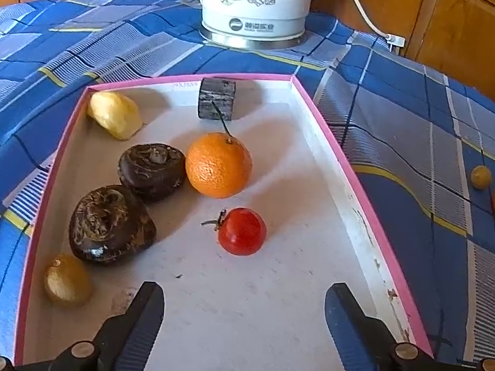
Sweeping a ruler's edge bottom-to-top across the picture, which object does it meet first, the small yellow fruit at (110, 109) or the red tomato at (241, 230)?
the red tomato

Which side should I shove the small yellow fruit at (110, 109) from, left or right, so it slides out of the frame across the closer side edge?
right

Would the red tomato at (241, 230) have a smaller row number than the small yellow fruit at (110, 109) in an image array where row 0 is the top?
no

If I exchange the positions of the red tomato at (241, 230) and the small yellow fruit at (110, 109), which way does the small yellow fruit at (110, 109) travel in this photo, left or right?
right

